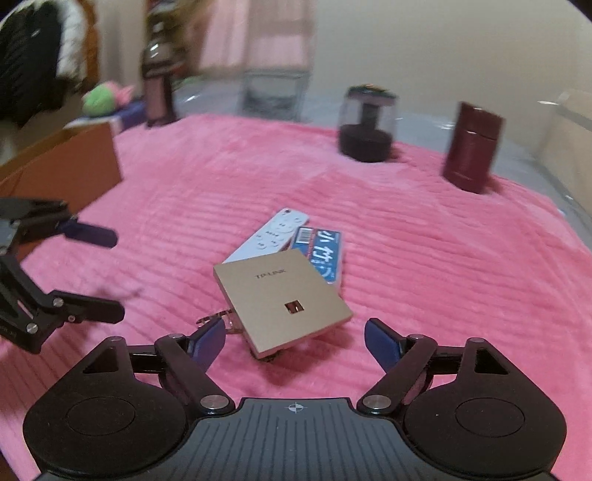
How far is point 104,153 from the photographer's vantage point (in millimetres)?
401

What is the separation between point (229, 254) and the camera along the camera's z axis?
0.981 ft

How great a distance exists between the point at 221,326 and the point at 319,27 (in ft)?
4.591

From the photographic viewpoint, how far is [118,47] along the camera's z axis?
1.274 m

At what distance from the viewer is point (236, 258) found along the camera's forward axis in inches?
11.10

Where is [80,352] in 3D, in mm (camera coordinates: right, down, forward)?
(-198, 92, 193)

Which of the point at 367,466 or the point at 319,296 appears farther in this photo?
the point at 319,296

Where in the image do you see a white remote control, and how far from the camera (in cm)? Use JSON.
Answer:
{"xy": [272, 235], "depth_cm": 31.5}

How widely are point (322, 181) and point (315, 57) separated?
105.6 centimetres

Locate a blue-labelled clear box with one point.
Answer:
[322,255]

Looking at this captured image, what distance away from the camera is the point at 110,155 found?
41.6cm

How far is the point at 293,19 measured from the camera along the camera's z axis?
1517 mm

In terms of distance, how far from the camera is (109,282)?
0.866ft

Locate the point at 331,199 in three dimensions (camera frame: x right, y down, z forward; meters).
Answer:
(0.060, -0.082, 0.401)

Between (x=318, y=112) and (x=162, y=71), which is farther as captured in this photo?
(x=318, y=112)

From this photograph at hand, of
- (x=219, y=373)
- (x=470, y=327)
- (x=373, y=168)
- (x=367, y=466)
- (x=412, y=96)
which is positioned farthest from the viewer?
(x=412, y=96)

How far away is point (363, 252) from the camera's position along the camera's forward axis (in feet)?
1.047

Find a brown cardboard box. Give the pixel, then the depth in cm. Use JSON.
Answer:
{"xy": [63, 163], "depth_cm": 32.0}

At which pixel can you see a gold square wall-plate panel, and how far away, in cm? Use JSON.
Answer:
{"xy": [283, 296], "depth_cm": 21.3}

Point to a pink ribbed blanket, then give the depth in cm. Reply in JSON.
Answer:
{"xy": [426, 266], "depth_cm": 30.6}

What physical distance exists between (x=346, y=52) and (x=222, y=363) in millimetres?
1342

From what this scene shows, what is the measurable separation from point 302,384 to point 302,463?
0.579 feet
